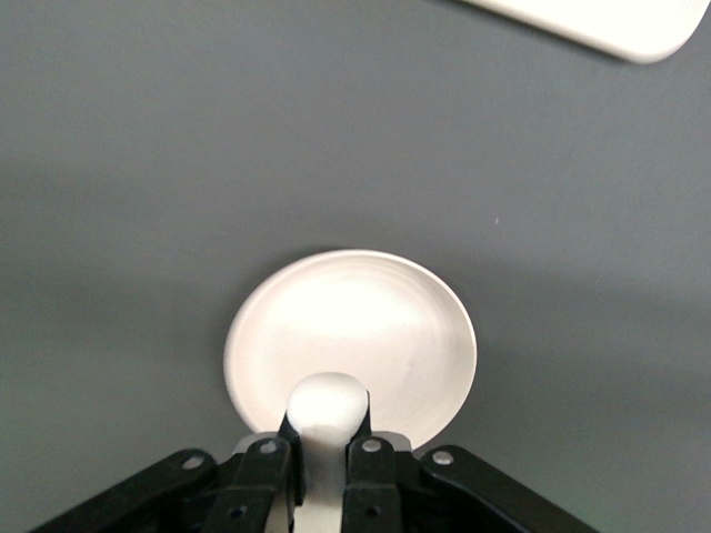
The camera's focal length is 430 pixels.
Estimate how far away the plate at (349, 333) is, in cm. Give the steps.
Actual size ≈ 19.8 cm
Edges: (228, 333), (476, 357)
Apparent size = √((476 − 228)² + (357 − 333)²) = 249 px
Distance = focal length × actual size ÷ apparent size = 430 × 19.8 ÷ 249 = 34.2 cm
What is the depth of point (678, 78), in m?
0.317
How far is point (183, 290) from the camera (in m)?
0.346
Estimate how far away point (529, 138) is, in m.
0.325
